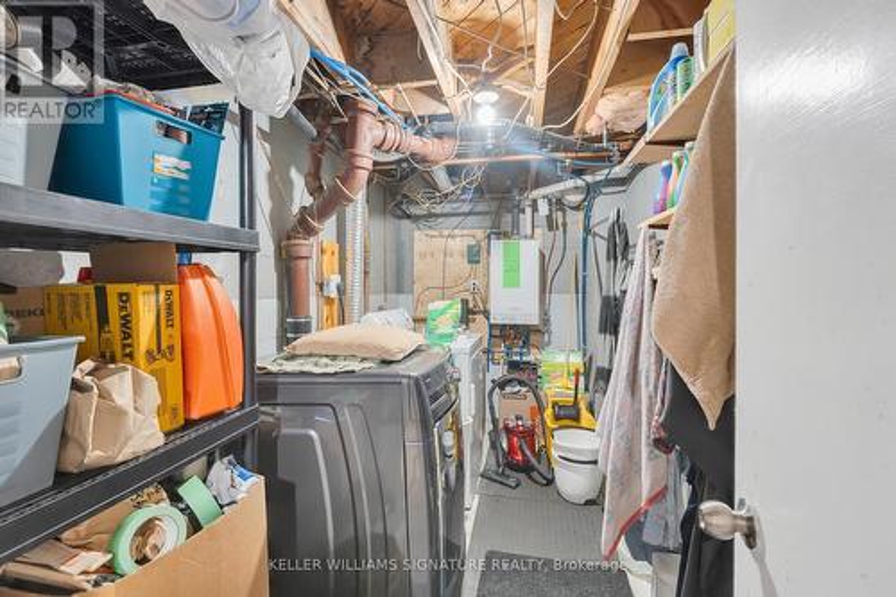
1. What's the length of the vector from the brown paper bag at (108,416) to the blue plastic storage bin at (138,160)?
approx 16.8 inches
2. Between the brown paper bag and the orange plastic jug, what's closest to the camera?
The brown paper bag is nearer the lens.
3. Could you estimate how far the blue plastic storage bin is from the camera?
Roughly 33.8 inches from the viewpoint.
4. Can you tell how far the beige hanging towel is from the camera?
It's about 38.5 inches away.
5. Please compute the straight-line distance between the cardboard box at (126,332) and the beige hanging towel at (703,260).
It comes to 42.2 inches.
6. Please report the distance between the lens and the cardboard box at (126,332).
Approximately 34.6 inches.
